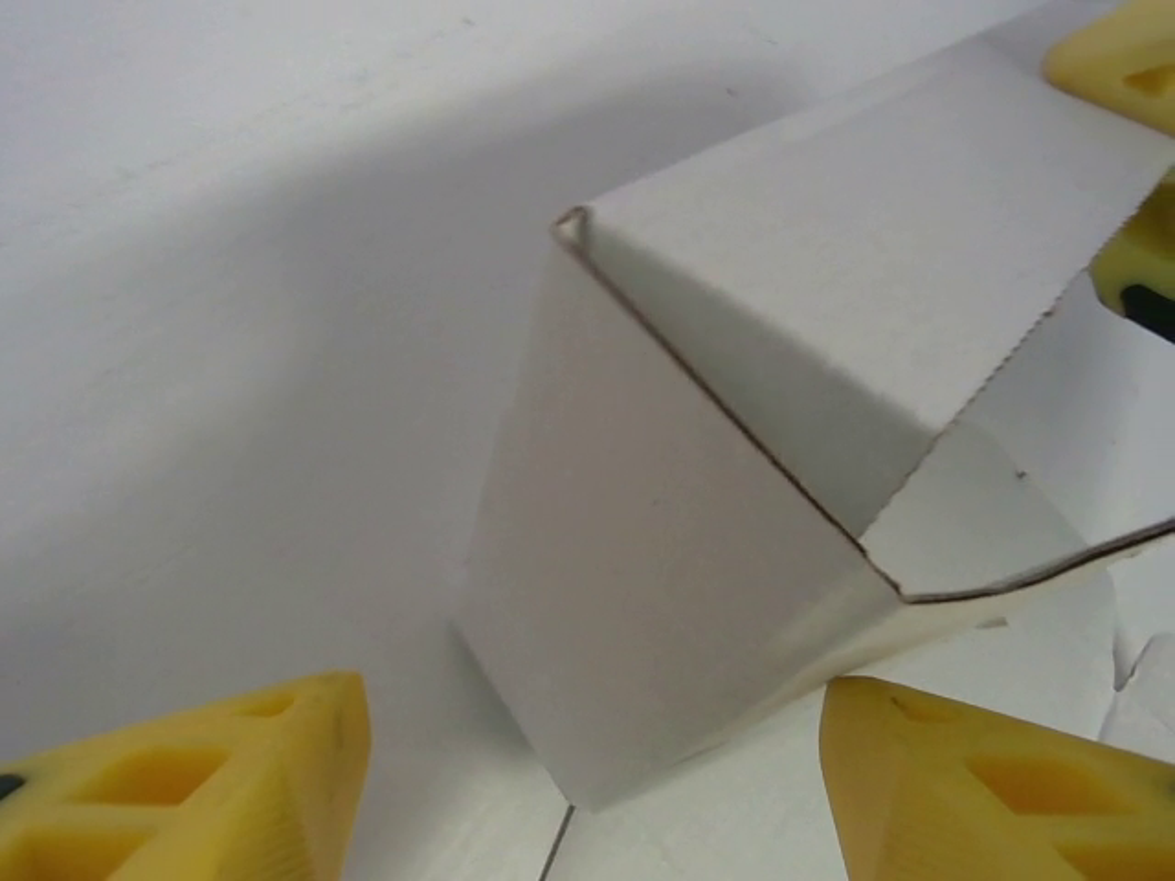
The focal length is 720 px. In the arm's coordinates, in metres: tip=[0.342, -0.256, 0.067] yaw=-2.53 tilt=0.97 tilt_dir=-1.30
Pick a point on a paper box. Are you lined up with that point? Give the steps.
Paper box: at (715, 478)
Going straight down, the gripper lands at: (596, 707)
Offset right in the picture ≈ -0.006 m (measured in the arm's xy plane; from this camera angle, the point appears right of the landing spot)
Offset up in the picture ≈ 0.018 m
Picture right, in the arm's axes = (cos(yaw), sin(yaw)) = (cos(-2.53), sin(-2.53)) = (-0.819, -0.574)
Picture up, in the arm's axes = (-sin(yaw), cos(yaw)) = (0.574, -0.819)
Move = offset right * picture right + offset up * picture up = -0.006 * (-0.819, -0.574) + 0.018 * (0.574, -0.819) = (0.015, -0.011) m
Target = tip + move = (0.342, -0.256) + (0.015, -0.011) = (0.357, -0.267) m
Length of the move = sqrt(0.015^2 + (-0.011)^2) = 0.019 m
Lined up (within 0.02 m)? 0.019 < 0.02, so yes
